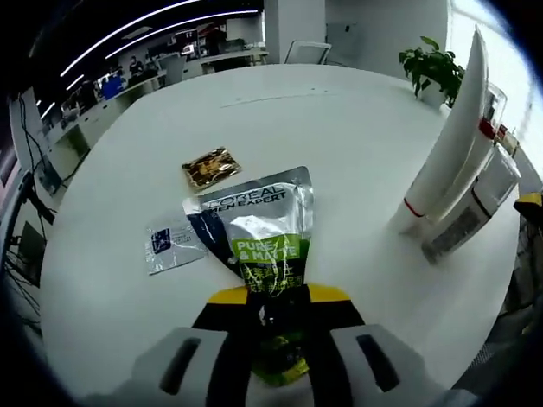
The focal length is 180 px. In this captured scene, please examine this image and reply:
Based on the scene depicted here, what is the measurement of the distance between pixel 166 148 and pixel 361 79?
0.81 metres

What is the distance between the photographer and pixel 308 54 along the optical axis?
0.86 meters

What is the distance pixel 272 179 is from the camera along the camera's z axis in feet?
0.49

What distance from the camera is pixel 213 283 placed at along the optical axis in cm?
12.7

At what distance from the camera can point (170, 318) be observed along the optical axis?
0.11m

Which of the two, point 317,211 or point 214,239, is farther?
point 317,211

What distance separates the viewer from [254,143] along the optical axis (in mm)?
243

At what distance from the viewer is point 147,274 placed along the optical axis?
5.08 inches

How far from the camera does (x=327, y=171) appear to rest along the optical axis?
200 mm

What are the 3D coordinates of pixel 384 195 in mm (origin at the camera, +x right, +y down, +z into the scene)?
(125, -8, 175)

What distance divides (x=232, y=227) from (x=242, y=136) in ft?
0.60

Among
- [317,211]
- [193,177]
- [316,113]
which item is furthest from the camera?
[316,113]

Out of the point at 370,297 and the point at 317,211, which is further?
the point at 317,211

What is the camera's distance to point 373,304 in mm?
108

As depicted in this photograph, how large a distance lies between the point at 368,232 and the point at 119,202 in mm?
300

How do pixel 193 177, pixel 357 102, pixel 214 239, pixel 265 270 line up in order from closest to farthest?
1. pixel 265 270
2. pixel 214 239
3. pixel 193 177
4. pixel 357 102

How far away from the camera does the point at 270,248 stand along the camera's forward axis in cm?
10.6

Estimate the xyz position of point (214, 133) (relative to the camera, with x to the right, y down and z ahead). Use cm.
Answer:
(-9.2, -11.2, 26.9)

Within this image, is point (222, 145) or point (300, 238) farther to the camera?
point (222, 145)

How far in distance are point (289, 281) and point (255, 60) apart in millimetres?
3097

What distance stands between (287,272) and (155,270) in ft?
0.40

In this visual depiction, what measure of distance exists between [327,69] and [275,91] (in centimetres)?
53.9

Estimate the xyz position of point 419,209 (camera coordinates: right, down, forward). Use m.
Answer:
(0.123, 0.005, 0.115)
